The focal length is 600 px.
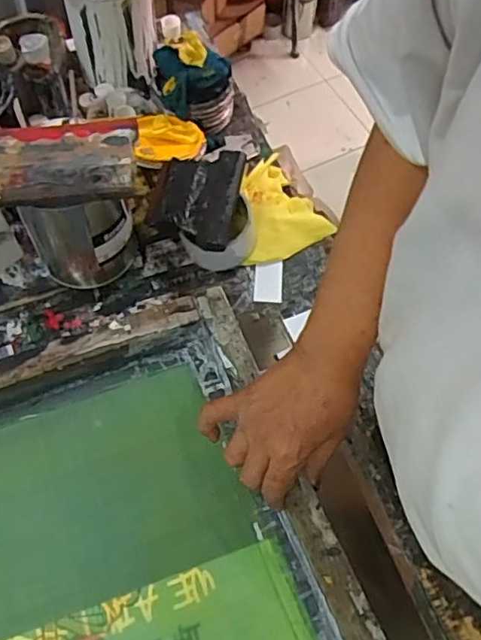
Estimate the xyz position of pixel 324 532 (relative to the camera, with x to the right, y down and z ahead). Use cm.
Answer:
(7.0, 18.1, 51.3)

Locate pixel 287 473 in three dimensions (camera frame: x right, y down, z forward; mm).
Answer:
(35, 122, 477)

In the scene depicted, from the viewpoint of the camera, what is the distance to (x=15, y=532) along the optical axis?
0.539m

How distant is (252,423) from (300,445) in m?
0.044

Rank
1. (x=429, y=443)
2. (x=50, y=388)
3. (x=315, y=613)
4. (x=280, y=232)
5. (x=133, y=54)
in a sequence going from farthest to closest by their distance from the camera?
(x=133, y=54), (x=280, y=232), (x=50, y=388), (x=315, y=613), (x=429, y=443)

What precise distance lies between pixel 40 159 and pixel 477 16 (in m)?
0.391

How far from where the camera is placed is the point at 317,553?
19.95 inches

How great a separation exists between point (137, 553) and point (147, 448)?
9.8cm

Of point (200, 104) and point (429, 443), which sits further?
point (200, 104)

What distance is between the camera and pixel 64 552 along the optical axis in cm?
53.5

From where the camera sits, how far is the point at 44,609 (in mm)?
513

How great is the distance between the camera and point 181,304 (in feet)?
2.031

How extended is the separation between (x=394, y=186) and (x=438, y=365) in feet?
0.526

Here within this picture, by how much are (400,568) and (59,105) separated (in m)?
0.656

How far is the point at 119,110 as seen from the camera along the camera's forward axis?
2.518ft

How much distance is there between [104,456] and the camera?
1.903ft

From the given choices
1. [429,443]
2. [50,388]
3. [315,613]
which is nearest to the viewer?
[429,443]

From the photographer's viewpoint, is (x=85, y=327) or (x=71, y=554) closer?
(x=71, y=554)

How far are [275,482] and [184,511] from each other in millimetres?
127

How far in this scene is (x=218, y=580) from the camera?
528 mm

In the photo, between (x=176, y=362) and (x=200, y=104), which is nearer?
(x=176, y=362)

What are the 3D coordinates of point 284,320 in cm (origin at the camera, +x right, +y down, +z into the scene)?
(4.6, 0.1, 66.0)

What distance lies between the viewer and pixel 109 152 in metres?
0.538
